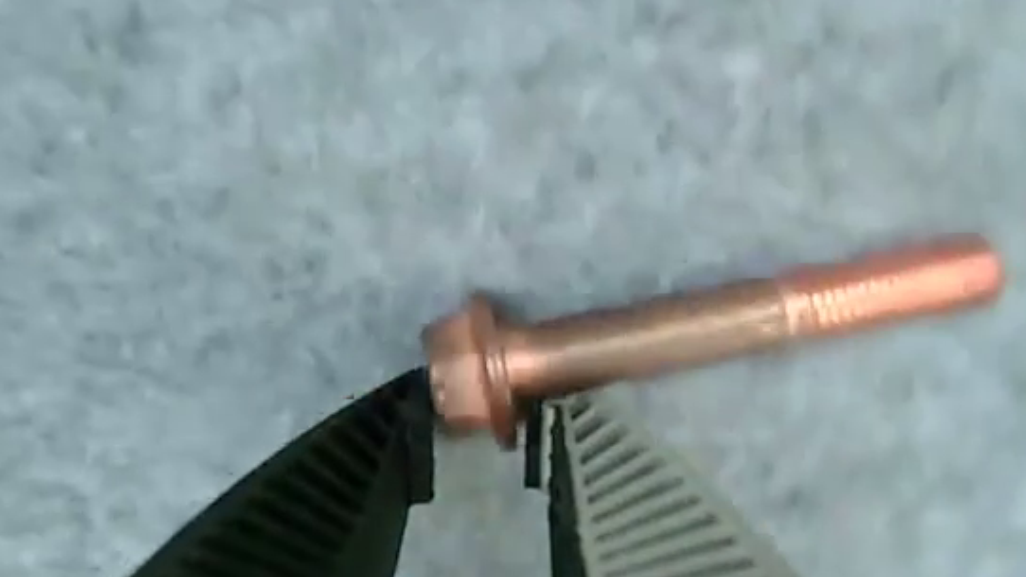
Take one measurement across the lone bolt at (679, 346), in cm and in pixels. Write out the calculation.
Actual size ≈ 6.7 cm
Endpoints: (429, 376), (914, 319)
Size in pixels = √((914 - 429)² + (376 - 319)²) = 488 px
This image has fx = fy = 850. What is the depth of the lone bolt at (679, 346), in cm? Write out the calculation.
Distance = focal length × actual size / size in pixels = 850 × 6.7 / 488 = 11.7 cm
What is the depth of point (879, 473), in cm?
13.8
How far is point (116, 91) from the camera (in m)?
0.099
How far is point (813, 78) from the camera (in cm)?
10.4
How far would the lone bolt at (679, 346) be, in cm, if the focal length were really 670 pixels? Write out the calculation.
Distance = focal length × actual size / size in pixels = 670 × 6.7 / 488 = 9.2 cm
